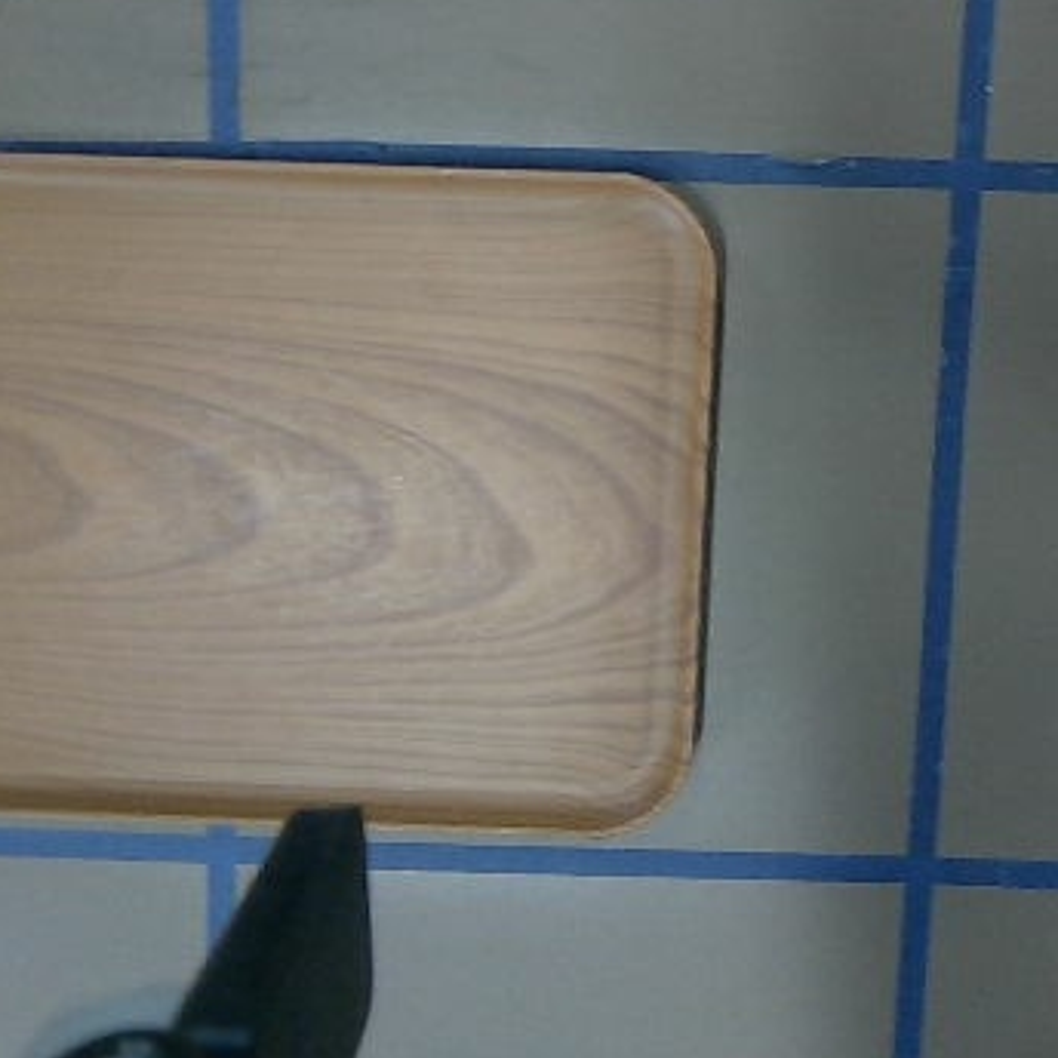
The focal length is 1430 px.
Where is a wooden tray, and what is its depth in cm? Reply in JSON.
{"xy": [213, 490], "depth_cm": 48.2}
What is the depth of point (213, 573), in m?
0.485
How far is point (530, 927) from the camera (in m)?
0.502
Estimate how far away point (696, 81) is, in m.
0.465
